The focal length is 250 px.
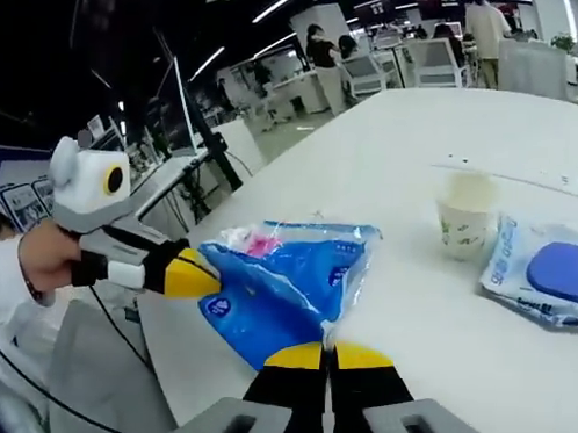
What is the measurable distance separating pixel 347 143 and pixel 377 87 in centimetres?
246.4

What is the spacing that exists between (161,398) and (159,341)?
10.0 centimetres

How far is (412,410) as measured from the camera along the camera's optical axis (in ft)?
0.15

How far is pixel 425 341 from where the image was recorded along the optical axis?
0.594 ft

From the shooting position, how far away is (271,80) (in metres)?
4.82

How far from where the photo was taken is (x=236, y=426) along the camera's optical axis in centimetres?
4.7

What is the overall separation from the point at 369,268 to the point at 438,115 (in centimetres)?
52.7

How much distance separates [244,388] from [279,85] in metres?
5.17

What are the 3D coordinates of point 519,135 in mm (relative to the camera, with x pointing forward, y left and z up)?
(332, -484, 191)

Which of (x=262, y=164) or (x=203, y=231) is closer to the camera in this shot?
(x=203, y=231)

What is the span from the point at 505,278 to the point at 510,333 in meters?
0.06

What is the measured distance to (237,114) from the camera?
5.02 m

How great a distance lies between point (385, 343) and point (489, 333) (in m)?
0.10

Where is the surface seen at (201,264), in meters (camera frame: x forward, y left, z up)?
(0.198, 0.075, -0.039)

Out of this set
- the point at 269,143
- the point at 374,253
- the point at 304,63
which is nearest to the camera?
the point at 374,253

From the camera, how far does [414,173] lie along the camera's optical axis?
385 millimetres

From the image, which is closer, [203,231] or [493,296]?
[493,296]

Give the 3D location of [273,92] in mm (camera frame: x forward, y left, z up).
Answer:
(4619, 389, 2554)

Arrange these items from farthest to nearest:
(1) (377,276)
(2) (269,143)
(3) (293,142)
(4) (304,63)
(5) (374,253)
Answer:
(4) (304,63) → (2) (269,143) → (3) (293,142) → (5) (374,253) → (1) (377,276)

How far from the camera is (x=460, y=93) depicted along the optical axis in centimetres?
62.8

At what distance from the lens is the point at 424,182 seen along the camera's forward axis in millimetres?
356

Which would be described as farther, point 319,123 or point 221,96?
point 221,96

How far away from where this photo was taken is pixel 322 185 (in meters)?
0.49
